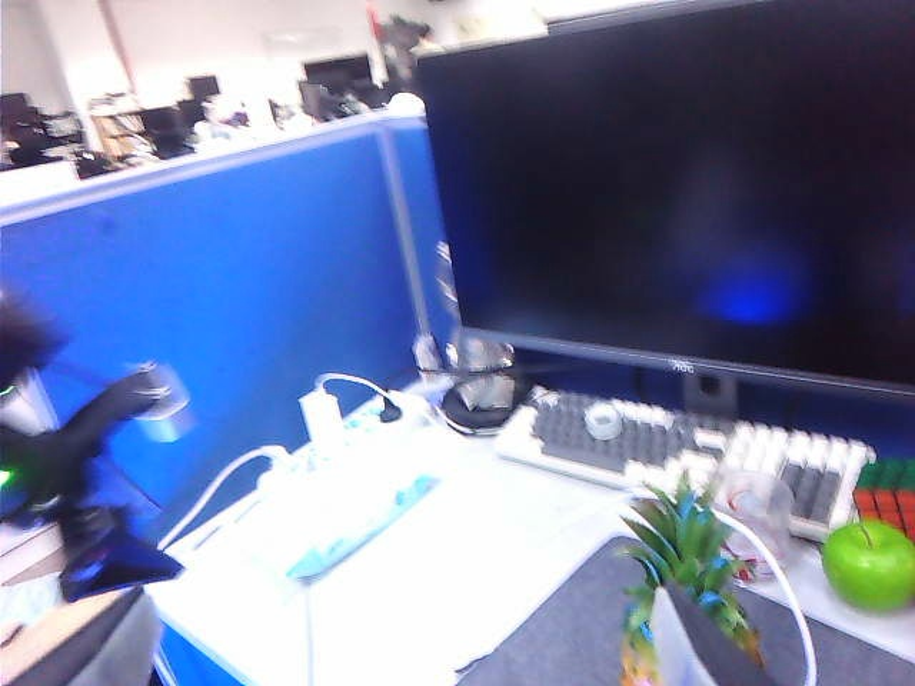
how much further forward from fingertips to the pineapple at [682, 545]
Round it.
25 centimetres
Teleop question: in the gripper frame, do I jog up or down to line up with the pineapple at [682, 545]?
Down
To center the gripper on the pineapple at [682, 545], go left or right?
Right
